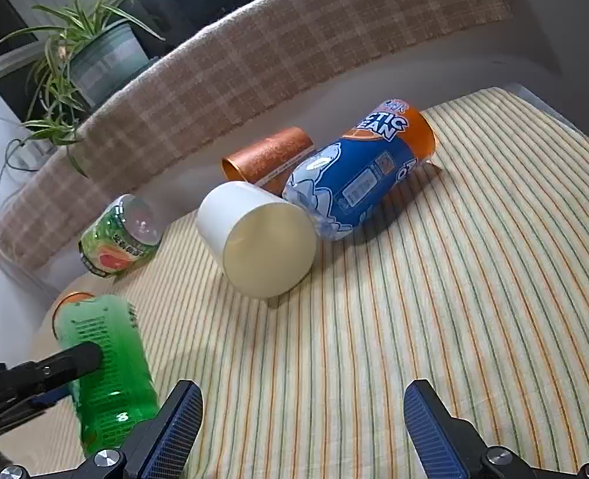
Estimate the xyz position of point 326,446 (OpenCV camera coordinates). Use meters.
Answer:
(0.017, 0.110, 0.168)

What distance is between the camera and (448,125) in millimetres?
332

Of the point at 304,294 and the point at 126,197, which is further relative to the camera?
the point at 126,197

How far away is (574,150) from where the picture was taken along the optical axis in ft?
0.73

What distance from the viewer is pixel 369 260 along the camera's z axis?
0.25 m

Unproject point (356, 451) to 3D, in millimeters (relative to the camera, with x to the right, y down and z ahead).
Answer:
(32, 108, 159)

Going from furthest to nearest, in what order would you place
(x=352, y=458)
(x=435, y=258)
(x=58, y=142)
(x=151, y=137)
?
1. (x=151, y=137)
2. (x=58, y=142)
3. (x=435, y=258)
4. (x=352, y=458)

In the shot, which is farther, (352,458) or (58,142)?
(58,142)

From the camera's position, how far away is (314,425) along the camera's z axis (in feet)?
0.59

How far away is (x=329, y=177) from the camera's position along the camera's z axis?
0.25m

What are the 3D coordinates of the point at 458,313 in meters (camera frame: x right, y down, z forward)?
(0.094, 0.040, 0.188)

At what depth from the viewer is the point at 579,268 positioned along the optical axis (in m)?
0.16

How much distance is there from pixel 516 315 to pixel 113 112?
0.49m

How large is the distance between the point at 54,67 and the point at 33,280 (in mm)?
453

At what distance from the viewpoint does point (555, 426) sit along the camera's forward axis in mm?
116

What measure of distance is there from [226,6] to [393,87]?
2.863 feet

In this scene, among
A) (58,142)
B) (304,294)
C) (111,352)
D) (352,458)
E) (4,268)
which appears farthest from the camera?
(4,268)

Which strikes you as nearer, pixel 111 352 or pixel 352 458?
pixel 352 458

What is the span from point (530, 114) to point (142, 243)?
1.496 feet

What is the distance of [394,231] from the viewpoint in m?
0.26

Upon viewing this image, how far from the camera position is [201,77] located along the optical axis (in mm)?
400

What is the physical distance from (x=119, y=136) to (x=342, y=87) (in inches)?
11.84

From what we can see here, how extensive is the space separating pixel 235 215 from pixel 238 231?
0.040 ft
